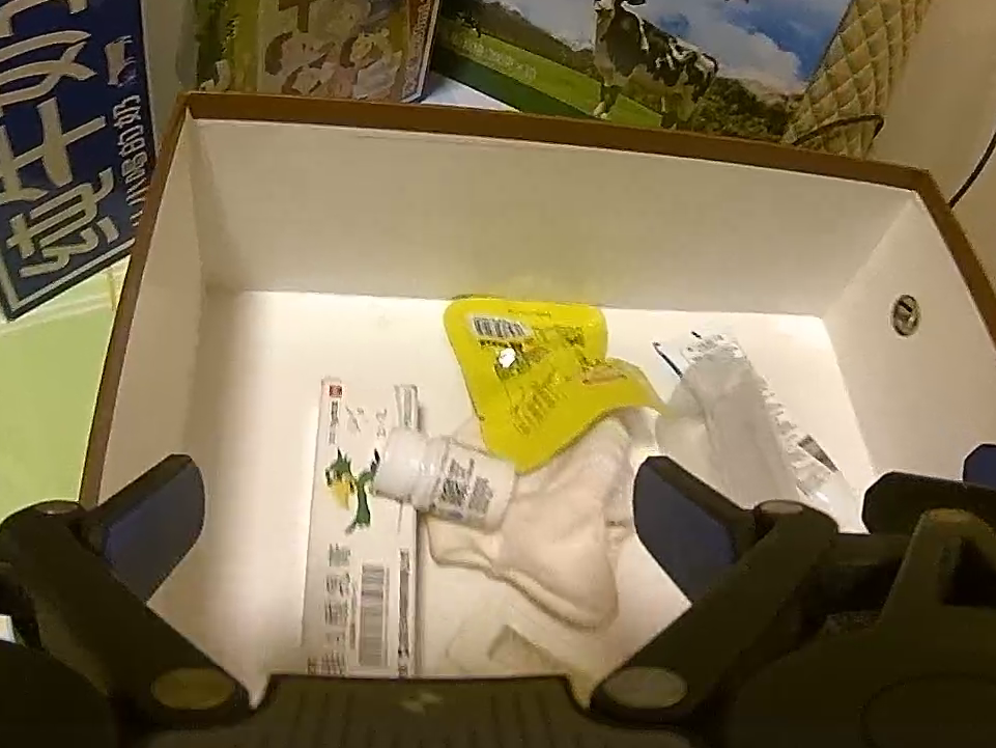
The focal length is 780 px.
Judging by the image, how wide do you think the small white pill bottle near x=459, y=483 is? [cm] 2.8 centimetres
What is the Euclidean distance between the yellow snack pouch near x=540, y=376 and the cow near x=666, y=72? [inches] 7.9 inches
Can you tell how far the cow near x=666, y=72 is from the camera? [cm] 40.9 centimetres
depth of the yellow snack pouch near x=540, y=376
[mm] 319 millimetres
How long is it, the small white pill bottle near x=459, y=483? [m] 0.047 metres
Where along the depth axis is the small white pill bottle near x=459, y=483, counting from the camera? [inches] 10.3 inches
